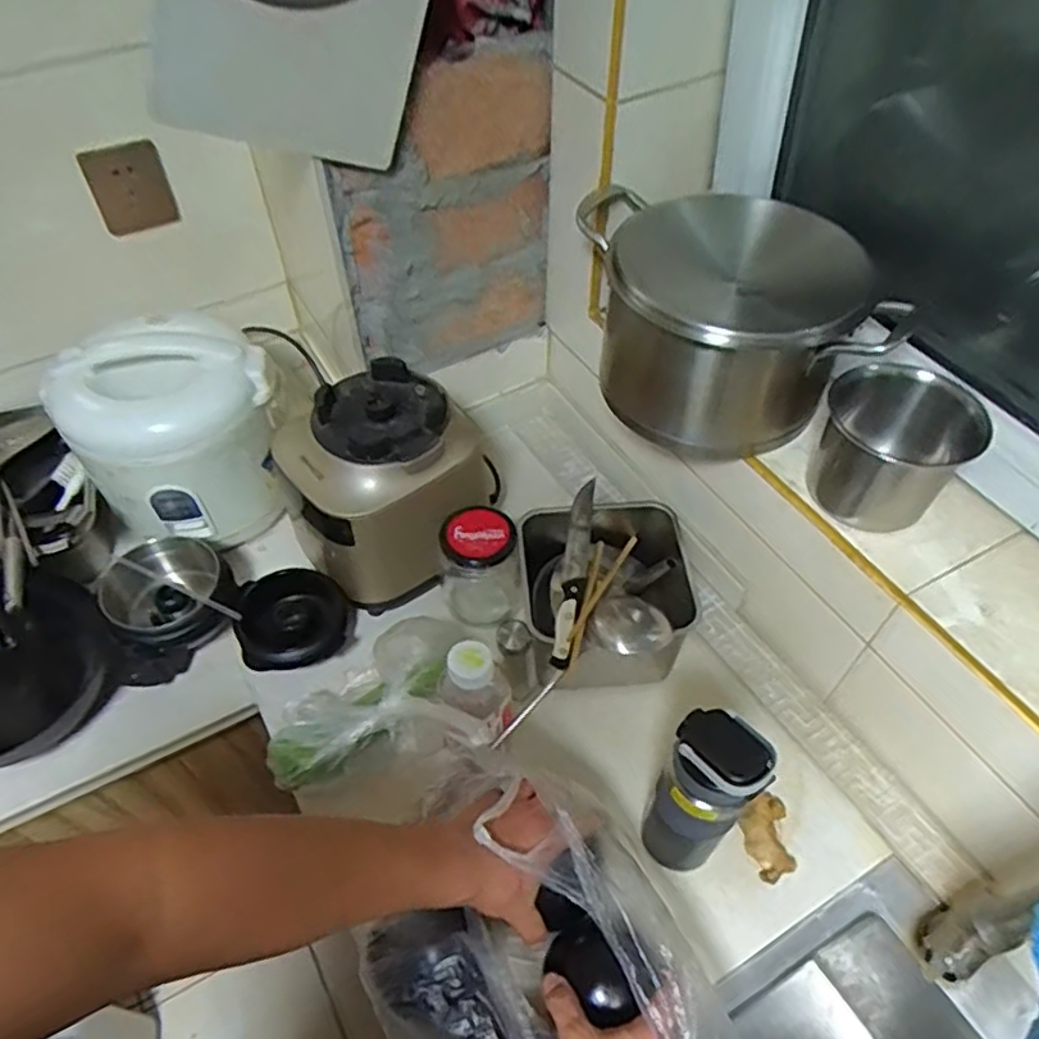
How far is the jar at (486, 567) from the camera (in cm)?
84.1
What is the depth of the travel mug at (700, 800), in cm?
63.8
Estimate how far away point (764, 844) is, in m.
0.706
